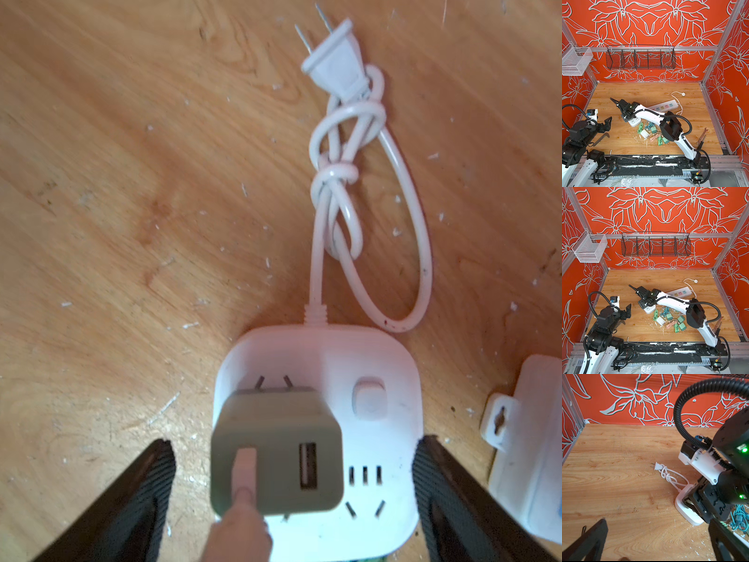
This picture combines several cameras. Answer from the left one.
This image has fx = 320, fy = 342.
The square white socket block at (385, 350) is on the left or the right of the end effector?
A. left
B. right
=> B
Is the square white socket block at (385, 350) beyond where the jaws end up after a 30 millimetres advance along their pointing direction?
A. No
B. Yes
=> B
